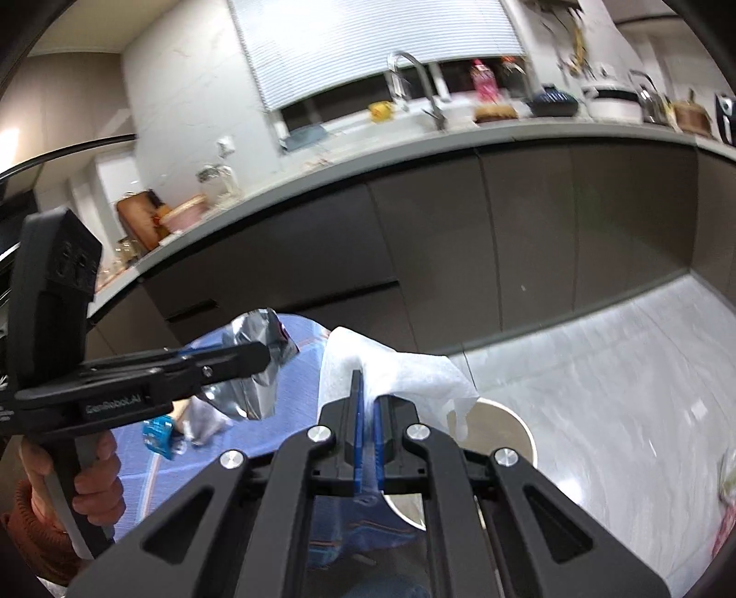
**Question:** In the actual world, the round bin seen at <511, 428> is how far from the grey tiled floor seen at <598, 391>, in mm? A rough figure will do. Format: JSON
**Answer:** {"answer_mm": 681}

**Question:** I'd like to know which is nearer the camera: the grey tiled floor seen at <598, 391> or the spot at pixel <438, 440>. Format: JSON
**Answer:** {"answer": "spot at pixel <438, 440>"}

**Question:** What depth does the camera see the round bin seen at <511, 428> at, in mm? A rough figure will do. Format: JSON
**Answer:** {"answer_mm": 314}

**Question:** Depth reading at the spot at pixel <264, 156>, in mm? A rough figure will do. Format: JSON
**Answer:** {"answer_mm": 1209}

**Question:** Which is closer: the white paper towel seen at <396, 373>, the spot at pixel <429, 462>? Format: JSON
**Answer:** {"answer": "spot at pixel <429, 462>"}

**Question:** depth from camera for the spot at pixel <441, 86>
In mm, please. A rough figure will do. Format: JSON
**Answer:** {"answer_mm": 1069}

